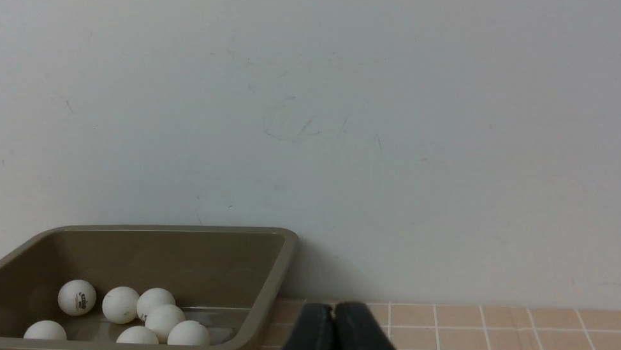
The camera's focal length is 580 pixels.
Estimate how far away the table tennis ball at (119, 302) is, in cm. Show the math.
True span ≈ 3.9 cm
Opposite edges: (116, 323), (123, 286)
Span in pixels = sqrt((123 - 116)^2 + (323 - 286)^2) = 38 px
Distance = focal length * true span / span in pixels = 580 * 3.9 / 38 = 59.5 cm
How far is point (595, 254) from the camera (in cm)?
58.6
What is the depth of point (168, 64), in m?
0.591
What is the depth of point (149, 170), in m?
0.645
